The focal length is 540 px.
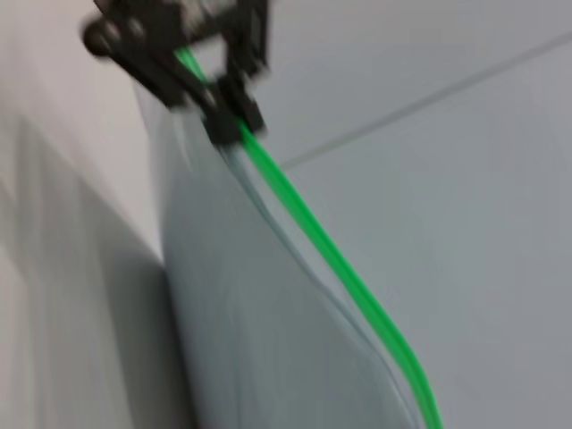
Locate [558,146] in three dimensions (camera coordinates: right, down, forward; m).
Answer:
(0.217, -0.057, 0.446)

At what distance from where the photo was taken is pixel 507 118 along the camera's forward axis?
47.0 centimetres

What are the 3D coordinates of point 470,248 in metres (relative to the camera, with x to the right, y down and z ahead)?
(0.144, 0.026, 0.438)

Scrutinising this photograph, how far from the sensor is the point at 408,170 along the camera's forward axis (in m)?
0.478

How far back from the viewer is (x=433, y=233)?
0.451 metres

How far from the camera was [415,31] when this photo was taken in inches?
20.77

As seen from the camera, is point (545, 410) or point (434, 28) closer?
point (545, 410)

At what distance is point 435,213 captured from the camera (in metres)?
0.457

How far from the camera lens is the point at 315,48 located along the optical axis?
55.0 cm

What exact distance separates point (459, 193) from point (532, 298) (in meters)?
0.101

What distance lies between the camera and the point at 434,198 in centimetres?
46.2

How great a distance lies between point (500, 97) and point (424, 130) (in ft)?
0.228

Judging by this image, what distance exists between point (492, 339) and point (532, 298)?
42 millimetres

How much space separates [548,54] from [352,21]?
0.187 metres

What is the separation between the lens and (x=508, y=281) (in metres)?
0.418
